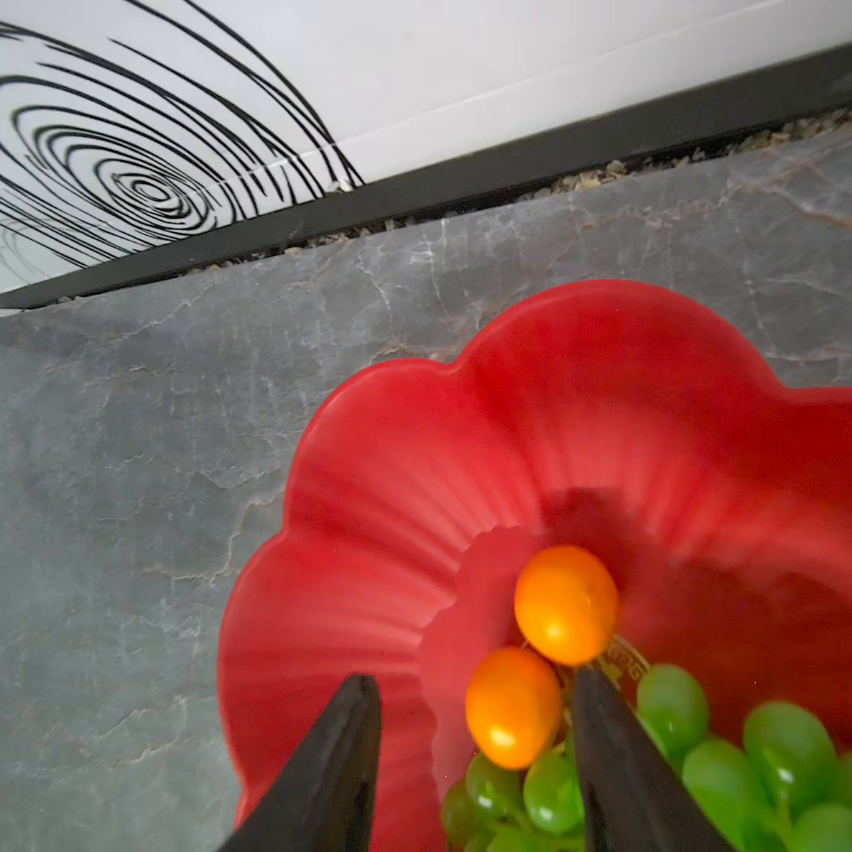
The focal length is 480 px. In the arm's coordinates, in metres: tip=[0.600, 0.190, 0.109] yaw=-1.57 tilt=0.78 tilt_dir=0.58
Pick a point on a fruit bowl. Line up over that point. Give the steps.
Fruit bowl: at (765, 456)
Going straight down, the gripper lands at: (558, 629)
Error right in the picture ~ 0.057 m
Error up in the picture ~ 0.046 m
Picture right, in the arm's axes = (cos(yaw), sin(yaw)) = (cos(-1.57), sin(-1.57)) = (0.001, -1.000)
Picture up, in the arm's axes = (-sin(yaw), cos(yaw)) = (1.000, 0.001)
Move = error right * picture right + error up * picture up = 0.057 * (0.001, -1.000) + 0.046 * (1.000, 0.001) = (0.046, -0.057) m
Goal = tip + move = (0.600, 0.190) + (0.046, -0.057) = (0.646, 0.133) m
Length of the move = sqrt(0.046**2 + (-0.057)**2) = 0.073 m
Lined up already (within 0.02 m)? 0.073 >= 0.02, so no
